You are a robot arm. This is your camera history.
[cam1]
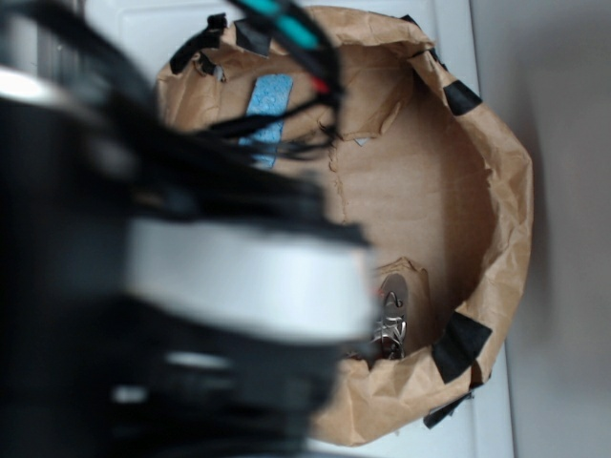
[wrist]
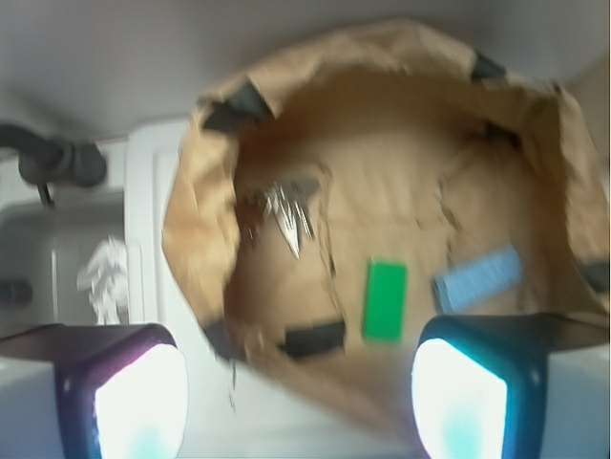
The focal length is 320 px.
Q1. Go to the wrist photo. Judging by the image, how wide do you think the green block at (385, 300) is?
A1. around 3.1 cm

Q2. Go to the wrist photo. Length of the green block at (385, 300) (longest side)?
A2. around 6.2 cm

